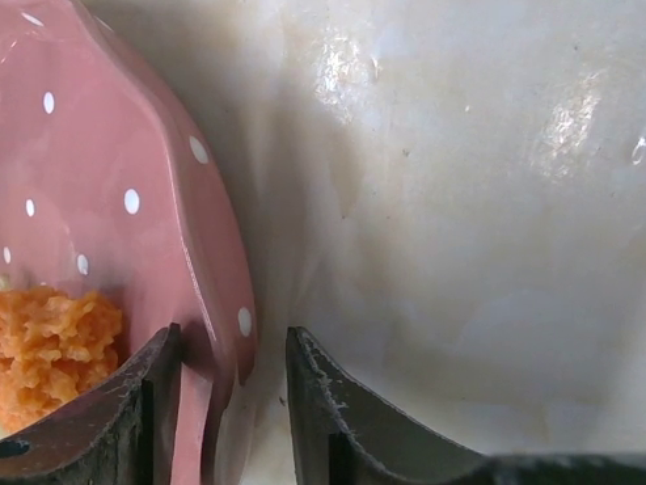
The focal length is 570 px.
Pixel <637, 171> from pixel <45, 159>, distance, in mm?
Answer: roughly 156 millimetres
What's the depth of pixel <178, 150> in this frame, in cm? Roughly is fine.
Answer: roughly 13 centimetres
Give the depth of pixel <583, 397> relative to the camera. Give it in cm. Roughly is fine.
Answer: roughly 12 centimetres
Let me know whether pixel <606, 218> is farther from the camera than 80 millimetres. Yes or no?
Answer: yes
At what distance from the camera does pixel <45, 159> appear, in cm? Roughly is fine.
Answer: roughly 17 centimetres
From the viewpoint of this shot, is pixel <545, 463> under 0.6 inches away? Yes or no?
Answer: no
